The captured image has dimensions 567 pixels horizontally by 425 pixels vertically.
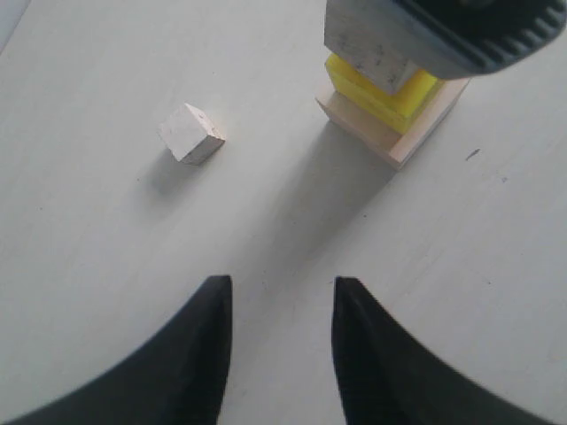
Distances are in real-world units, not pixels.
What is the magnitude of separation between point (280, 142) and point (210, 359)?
32.8cm

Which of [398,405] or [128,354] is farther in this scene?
[128,354]

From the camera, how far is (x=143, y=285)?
44.6cm

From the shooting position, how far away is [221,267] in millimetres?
425

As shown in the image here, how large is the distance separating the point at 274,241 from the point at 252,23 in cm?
21.1

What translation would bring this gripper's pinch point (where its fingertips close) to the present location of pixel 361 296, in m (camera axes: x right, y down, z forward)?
(0.017, -0.007, -0.015)

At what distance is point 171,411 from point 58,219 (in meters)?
0.47

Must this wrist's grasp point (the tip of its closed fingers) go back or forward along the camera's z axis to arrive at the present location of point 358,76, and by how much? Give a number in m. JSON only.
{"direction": "forward", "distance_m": 0.138}

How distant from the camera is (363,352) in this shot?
0.09 meters

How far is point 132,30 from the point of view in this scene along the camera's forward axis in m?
0.46

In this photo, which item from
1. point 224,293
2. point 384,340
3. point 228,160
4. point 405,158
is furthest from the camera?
point 228,160

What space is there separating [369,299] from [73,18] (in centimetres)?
49.5

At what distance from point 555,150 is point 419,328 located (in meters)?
0.18

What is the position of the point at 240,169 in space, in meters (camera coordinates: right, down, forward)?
(-0.040, -0.023, 0.423)

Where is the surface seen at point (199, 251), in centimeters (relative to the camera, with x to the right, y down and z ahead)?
(-8.1, 5.9, 43.2)

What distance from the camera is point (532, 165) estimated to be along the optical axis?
359 millimetres

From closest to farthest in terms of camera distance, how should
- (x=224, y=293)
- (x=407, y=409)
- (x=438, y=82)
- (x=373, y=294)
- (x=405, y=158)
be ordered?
(x=407, y=409)
(x=224, y=293)
(x=438, y=82)
(x=405, y=158)
(x=373, y=294)

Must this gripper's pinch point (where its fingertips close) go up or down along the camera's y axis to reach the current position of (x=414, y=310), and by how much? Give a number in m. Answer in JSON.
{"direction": "down", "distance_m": 0.070}

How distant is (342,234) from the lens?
1.301 feet

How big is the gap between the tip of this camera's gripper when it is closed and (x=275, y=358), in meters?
0.32

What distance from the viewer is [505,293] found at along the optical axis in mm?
361

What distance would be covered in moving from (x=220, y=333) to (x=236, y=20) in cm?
38.1

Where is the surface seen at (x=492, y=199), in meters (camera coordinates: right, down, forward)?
(0.175, 0.006, 0.366)

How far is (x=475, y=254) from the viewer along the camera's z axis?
368mm

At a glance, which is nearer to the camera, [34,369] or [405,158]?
[405,158]

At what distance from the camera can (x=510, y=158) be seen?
363 millimetres

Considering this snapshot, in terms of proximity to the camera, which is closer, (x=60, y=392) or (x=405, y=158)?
(x=405, y=158)
